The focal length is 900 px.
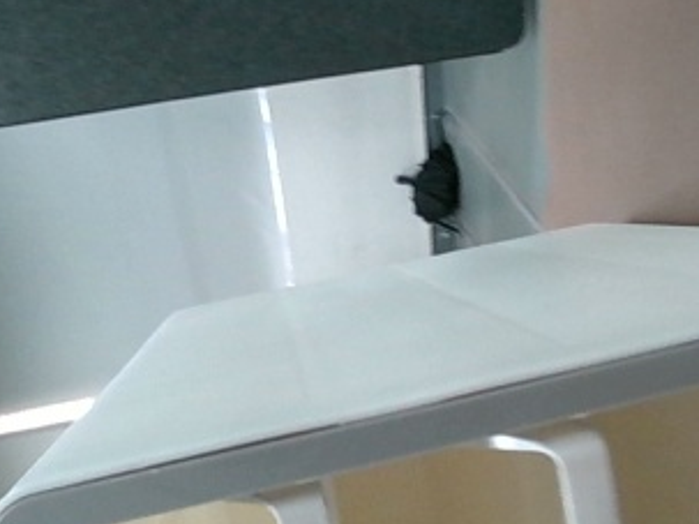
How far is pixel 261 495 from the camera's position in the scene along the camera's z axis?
0.21 metres

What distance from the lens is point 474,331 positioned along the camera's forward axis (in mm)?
276

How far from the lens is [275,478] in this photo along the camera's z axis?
204mm

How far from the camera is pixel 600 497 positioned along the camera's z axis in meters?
0.21

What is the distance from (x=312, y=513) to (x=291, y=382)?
55 millimetres

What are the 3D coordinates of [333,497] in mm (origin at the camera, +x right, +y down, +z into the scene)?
(-4, 56, 215)

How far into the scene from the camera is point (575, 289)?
1.030ft

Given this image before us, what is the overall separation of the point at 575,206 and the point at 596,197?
0.04 meters

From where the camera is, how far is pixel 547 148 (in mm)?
687

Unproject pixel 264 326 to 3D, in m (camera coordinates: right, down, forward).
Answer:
(-0.037, 0.028, 0.395)

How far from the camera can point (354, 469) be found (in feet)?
0.68

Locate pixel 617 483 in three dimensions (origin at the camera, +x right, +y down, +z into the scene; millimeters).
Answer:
(66, 54, 218)

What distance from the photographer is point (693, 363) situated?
0.21 m

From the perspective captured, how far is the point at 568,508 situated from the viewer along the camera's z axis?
0.22 metres

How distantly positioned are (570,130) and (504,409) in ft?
1.50
